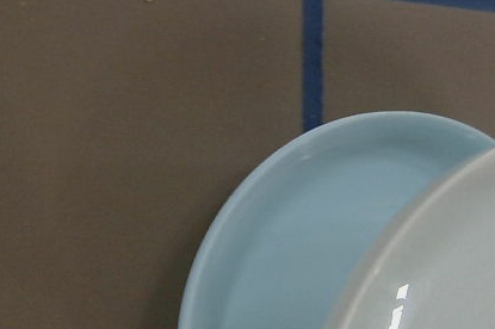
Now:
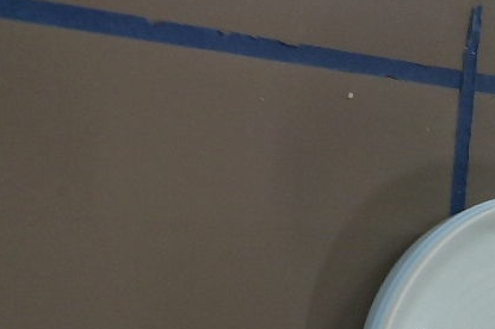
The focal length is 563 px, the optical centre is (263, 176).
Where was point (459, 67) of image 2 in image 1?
out of view
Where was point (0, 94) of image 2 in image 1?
out of view
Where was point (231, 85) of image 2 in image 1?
out of view
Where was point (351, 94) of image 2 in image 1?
out of view
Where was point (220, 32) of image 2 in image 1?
out of view
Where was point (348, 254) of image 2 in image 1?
[166, 200]
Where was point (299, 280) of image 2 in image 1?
[99, 236]
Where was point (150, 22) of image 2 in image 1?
out of view
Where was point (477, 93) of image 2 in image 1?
out of view
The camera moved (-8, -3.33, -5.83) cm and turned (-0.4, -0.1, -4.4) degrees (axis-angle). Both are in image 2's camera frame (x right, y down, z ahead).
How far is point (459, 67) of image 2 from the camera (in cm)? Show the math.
Same point in image 1: out of view, so can't triangulate
Estimated depth: about 29.3 cm
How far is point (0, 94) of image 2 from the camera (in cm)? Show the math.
Same point in image 1: out of view, so can't triangulate
Estimated depth: about 22.7 cm
